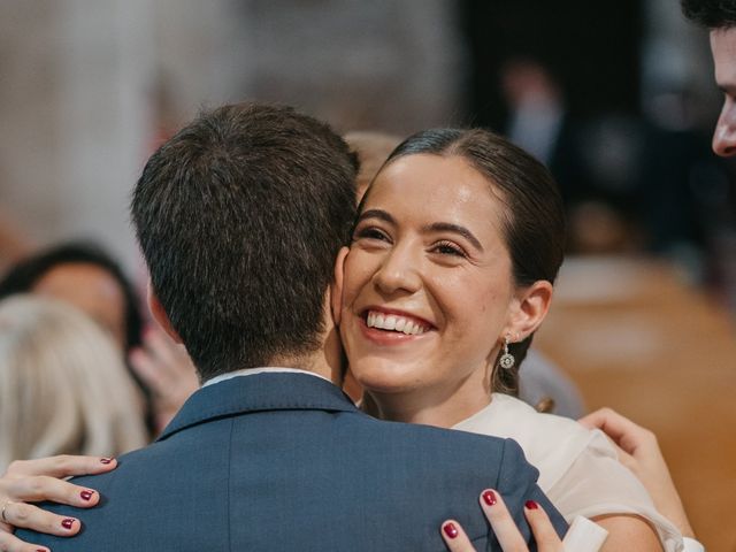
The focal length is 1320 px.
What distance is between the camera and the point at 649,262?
1184 centimetres

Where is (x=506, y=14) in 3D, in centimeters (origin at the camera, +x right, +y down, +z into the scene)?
(163, -308, 1557)

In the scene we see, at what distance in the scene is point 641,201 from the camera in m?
12.9

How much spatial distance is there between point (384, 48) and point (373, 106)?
0.76m

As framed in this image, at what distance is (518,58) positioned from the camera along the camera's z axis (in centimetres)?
1526

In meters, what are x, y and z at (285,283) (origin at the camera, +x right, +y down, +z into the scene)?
(-0.13, 0.01, 2.04)

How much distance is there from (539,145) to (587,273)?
138cm

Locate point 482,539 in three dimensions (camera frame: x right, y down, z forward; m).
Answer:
(0.17, 0.38, 1.92)

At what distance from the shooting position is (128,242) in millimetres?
9023

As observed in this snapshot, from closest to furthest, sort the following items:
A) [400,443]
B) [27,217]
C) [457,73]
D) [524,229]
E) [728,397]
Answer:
[400,443] → [524,229] → [728,397] → [27,217] → [457,73]

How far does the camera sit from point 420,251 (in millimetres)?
2244

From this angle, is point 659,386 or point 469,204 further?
point 659,386

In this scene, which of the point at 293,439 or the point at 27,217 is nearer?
the point at 293,439

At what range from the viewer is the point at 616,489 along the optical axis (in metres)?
2.16

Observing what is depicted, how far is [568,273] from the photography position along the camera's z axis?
11688 millimetres

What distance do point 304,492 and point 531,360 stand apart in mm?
1499

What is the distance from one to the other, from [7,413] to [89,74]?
20.4ft

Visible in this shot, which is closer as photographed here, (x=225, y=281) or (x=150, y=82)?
(x=225, y=281)

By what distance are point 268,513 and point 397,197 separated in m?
0.64

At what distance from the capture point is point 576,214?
42.2 ft

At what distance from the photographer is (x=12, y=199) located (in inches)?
353

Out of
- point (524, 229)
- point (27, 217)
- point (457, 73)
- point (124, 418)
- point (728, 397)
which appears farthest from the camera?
point (457, 73)

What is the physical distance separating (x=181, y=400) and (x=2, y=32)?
614 cm
